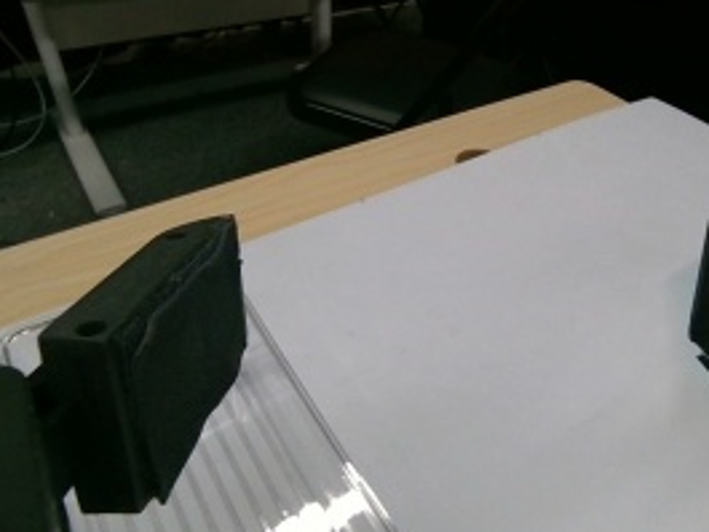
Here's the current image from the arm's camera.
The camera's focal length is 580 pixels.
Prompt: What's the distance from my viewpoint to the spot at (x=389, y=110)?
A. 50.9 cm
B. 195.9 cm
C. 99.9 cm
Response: C

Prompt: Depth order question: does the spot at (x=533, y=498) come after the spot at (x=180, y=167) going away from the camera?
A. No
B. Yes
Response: A

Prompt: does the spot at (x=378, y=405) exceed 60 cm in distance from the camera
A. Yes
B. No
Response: B

